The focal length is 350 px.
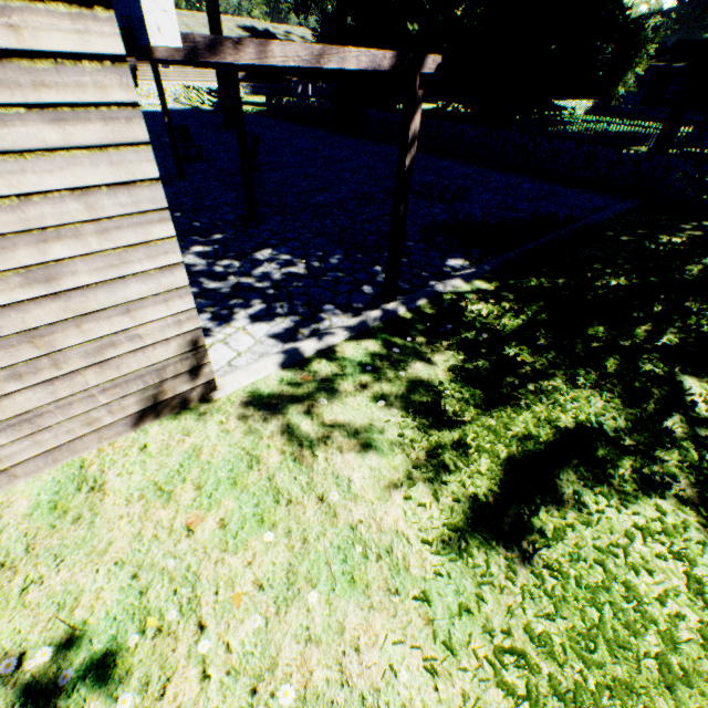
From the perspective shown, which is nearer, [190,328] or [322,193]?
[190,328]

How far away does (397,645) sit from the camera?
243cm

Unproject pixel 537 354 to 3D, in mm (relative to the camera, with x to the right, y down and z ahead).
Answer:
(2552, 8, 4934)

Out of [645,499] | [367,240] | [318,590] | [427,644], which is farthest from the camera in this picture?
[367,240]

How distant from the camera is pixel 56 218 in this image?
2453 millimetres

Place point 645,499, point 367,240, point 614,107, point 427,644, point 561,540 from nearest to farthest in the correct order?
point 427,644, point 561,540, point 645,499, point 367,240, point 614,107

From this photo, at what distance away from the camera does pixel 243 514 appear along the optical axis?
3.08 m

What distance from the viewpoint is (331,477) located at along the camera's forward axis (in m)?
3.39

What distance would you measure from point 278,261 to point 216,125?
1929 cm

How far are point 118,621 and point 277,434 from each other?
1835mm

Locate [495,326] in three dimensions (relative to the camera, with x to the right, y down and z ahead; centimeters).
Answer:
(217, -42, 544)

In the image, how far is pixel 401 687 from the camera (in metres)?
2.26

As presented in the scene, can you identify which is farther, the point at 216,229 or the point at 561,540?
the point at 216,229

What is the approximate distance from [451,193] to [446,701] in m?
12.2

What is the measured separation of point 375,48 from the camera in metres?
29.5

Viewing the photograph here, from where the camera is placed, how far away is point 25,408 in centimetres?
293

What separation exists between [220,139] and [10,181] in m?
18.3

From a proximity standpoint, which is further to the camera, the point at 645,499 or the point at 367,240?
the point at 367,240

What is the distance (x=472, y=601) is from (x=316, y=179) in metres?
12.5

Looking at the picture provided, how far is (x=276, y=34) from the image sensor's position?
4309 centimetres

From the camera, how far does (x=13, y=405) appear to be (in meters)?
2.86

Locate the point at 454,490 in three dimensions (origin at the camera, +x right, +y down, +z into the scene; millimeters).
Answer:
(945, 1290, 3342)

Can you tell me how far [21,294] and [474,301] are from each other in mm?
5748
